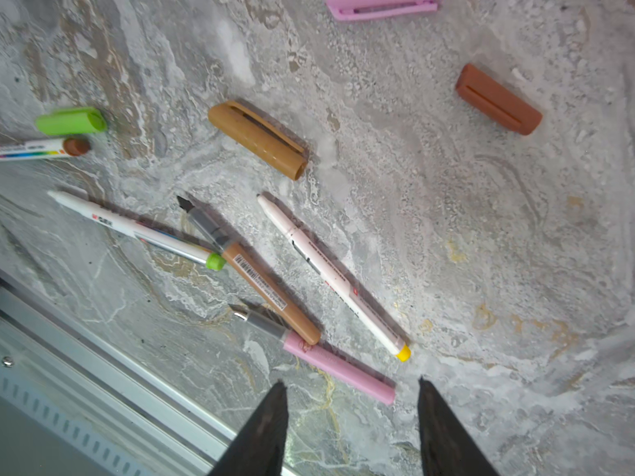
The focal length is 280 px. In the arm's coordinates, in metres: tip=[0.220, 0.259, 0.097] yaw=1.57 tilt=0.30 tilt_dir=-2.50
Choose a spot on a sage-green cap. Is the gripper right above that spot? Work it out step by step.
Sage-green cap: pixel (75, 120)
Spot straight below the gripper: (370, 294)
Offset right in the picture ~ -0.178 m
Offset up in the picture ~ 0.098 m
Picture right, in the arm's axes = (cos(yaw), sin(yaw)) = (cos(1.57), sin(1.57)) = (0.001, 1.000)
Picture up, in the arm's axes = (-sin(yaw), cos(yaw)) = (-1.000, 0.001)
Move = offset right * picture right + offset up * picture up = -0.178 * (0.001, 1.000) + 0.098 * (-1.000, 0.001) = (-0.098, -0.178) m
Target = tip + move = (0.220, 0.259) + (-0.098, -0.178) = (0.122, 0.081) m
Length of the move = sqrt((-0.098)**2 + (-0.178)**2) = 0.203 m
Lined up (within 0.02 m)? 0.203 >= 0.02, so no
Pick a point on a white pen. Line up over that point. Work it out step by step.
White pen: pixel (308, 250)
Spot straight below the gripper: (370, 294)
Offset right in the picture ~ -0.037 m
Offset up in the picture ~ 0.028 m
Picture right, in the arm's axes = (cos(yaw), sin(yaw)) = (cos(1.57), sin(1.57)) = (0.001, 1.000)
Picture up, in the arm's axes = (-sin(yaw), cos(yaw)) = (-1.000, 0.001)
Move = offset right * picture right + offset up * picture up = -0.037 * (0.001, 1.000) + 0.028 * (-1.000, 0.001) = (-0.028, -0.037) m
Target = tip + move = (0.220, 0.259) + (-0.028, -0.037) = (0.192, 0.222) m
Length of the move = sqrt((-0.028)**2 + (-0.037)**2) = 0.046 m
Already lined up (within 0.02 m)? 0.046 >= 0.02, so no
